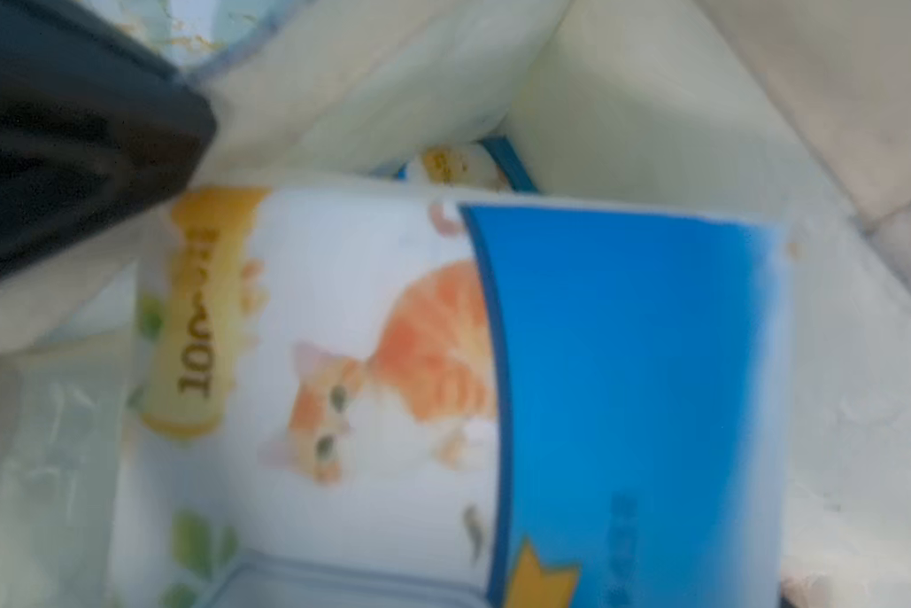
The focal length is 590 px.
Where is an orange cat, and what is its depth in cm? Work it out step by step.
Location: (389, 412)
Edge pixels: (300, 382), (492, 362)
Size in pixels = √((492 − 300)² + (382 − 362)²) = 193 px
True size ≈ 2.5 cm
Distance = focal length × true size ÷ size in pixels = 590 × 2.5 ÷ 193 = 7.6 cm
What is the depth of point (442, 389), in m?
0.076
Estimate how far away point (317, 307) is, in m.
0.080
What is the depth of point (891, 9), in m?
0.097
